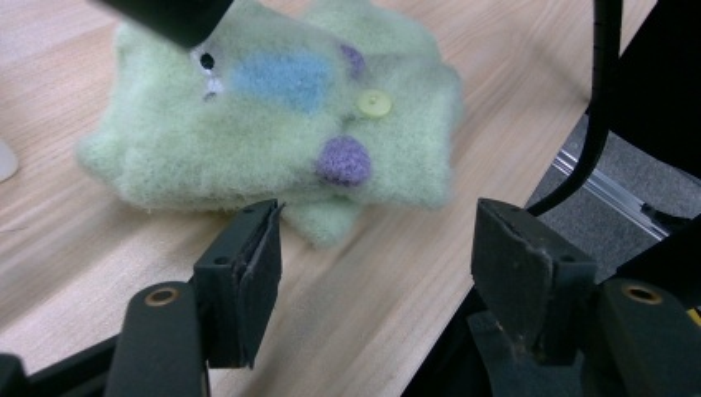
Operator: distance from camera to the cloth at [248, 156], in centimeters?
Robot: 11.2 cm.
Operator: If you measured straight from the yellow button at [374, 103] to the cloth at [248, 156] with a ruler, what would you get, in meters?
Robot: 0.049 m.
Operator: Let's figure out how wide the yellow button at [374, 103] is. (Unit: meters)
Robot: 0.012 m.
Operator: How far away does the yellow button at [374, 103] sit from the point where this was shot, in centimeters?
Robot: 12.9 cm.
